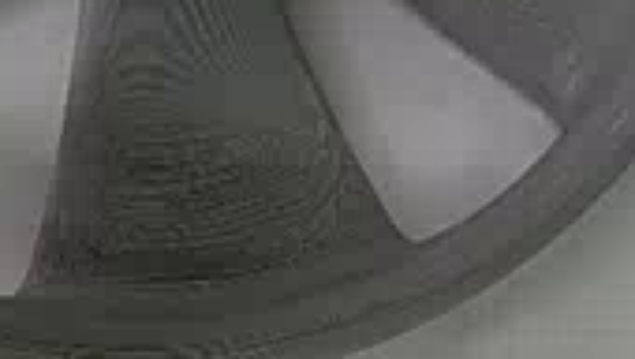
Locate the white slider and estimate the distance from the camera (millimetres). I can't find the white slider in this picture.
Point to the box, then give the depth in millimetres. I'd need a view that shows the box, and this one doesn't.
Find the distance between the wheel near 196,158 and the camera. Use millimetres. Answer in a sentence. The distance between the camera and the wheel near 196,158 comes out to 199 millimeters.
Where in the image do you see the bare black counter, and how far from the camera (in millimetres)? I can't spot any bare black counter.
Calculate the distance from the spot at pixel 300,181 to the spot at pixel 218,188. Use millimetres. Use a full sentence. In the real scene, the spot at pixel 300,181 and the spot at pixel 218,188 are separated by 20 millimeters, point to point.
